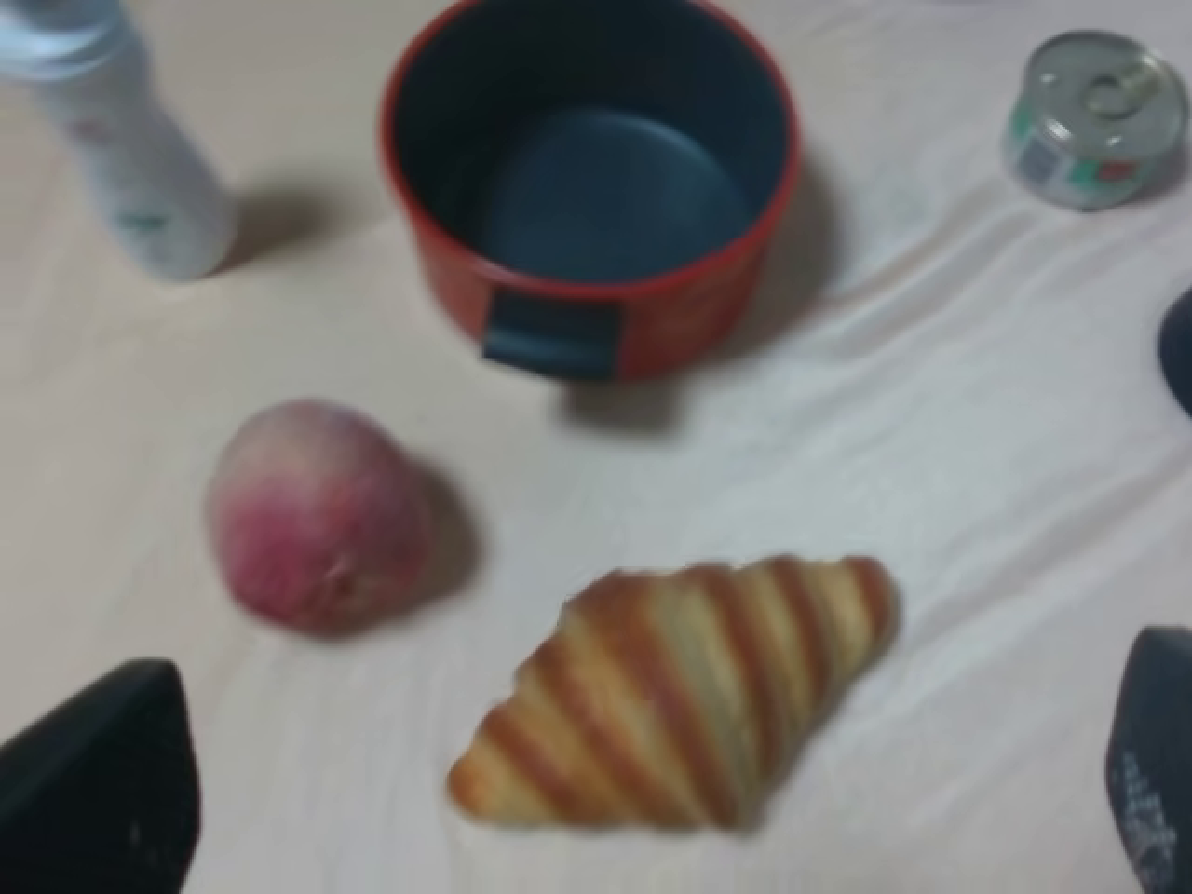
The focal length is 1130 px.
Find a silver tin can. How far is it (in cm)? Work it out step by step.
Pixel: (1099, 120)
Edges: (1070, 208), (1127, 38)
Size in pixels = sqrt((1127 - 1070)^2 + (208 - 38)^2) = 179 px
True size: about 7.1 cm
Distance = focal length * true size / size in pixels = 1130 * 7.1 / 179 = 44.8 cm
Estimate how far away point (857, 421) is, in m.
0.421
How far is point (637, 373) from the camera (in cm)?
42.2
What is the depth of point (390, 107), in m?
0.391
